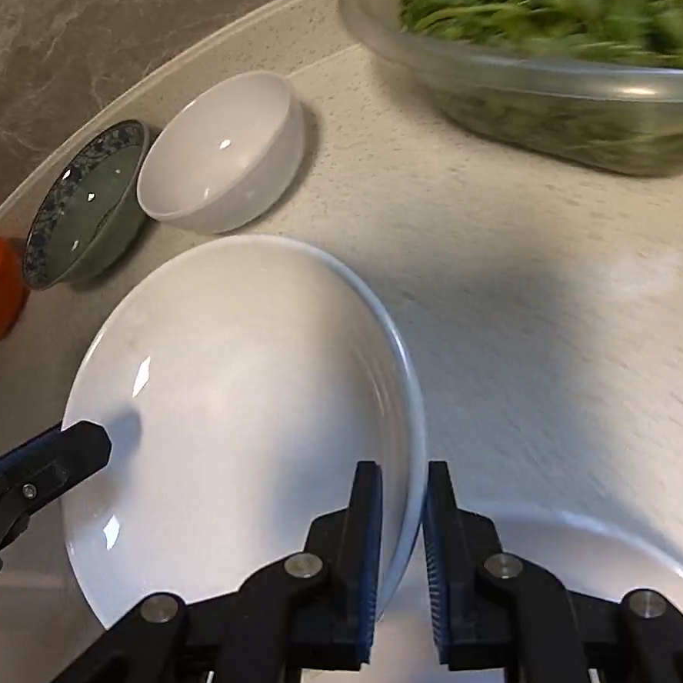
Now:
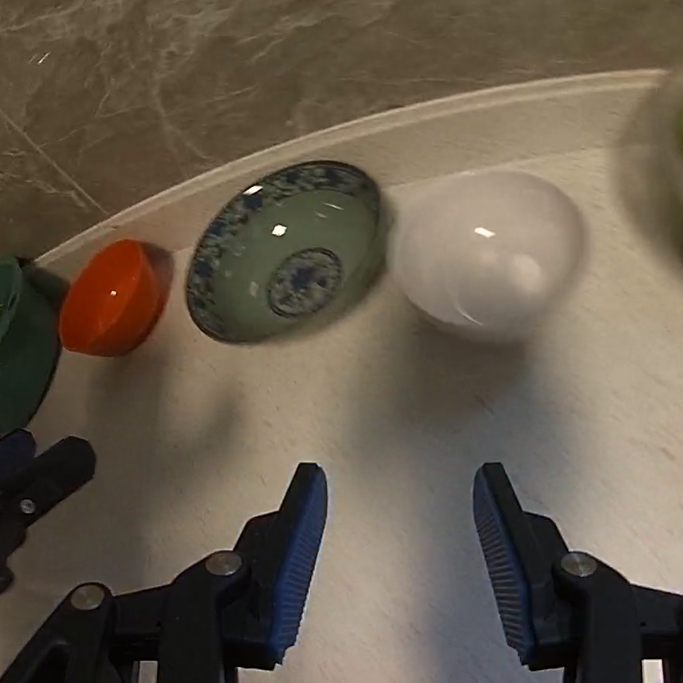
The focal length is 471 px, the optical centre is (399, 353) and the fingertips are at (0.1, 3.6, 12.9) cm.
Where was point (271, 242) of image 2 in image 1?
[86, 205]
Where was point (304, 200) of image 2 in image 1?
[108, 162]
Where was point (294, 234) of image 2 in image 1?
[103, 194]
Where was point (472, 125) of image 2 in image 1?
[229, 54]
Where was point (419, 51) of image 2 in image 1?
[168, 7]
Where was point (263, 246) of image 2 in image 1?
[80, 210]
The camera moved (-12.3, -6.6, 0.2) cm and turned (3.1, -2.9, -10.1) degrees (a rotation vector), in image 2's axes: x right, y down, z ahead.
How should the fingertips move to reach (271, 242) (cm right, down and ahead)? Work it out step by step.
Same point in image 1: (86, 205)
Lens distortion: too large to triangulate
Estimated depth: about 34.5 cm
Right of the camera: about -9.8 cm
Down from the camera: about -8.5 cm
From the fingertips = (right, down, depth) - fingertips = (-9.8, -8.5, 34.5) - (0.1, 3.6, 12.9) = (-9.9, -12.1, 21.6) cm
Is that point where the fingertips would close? no
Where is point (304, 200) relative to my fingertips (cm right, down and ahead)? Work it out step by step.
Same point in image 1: (108, 162)
Lens distortion: too large to triangulate
Estimated depth: about 33.8 cm
Right of the camera: about -7.2 cm
Down from the camera: about -11.6 cm
From the fingertips = (right, down, depth) - fingertips = (-7.2, -11.6, 33.8) - (0.1, 3.6, 12.9) = (-7.3, -15.2, 20.9) cm
Is that point where the fingertips would close? no
